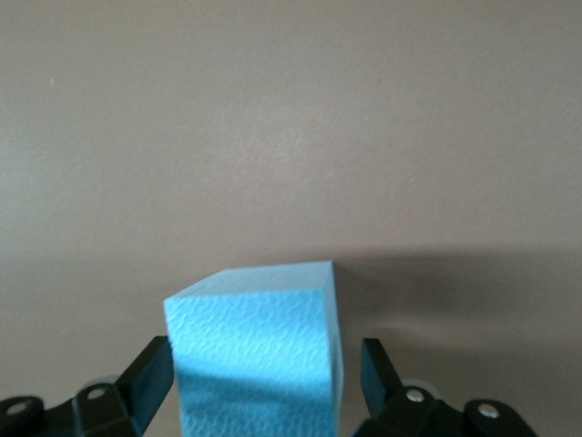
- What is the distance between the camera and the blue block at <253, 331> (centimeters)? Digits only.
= 12.9
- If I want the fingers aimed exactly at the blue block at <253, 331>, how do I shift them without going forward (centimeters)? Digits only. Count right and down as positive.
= (-0.4, -2.3)
